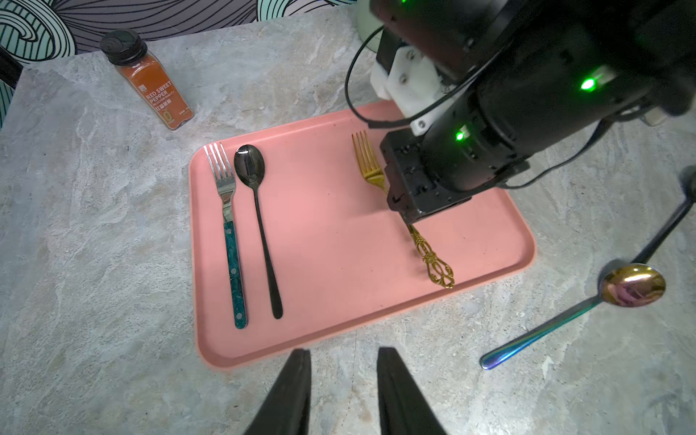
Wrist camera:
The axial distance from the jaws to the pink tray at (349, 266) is 16.3cm.
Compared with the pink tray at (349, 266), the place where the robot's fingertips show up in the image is lower.
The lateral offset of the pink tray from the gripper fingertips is 0.5cm to the right.
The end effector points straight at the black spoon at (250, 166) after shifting 12.1cm to the left and 0.3cm up.
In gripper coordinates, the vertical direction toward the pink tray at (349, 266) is down.
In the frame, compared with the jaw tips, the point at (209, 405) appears lower.
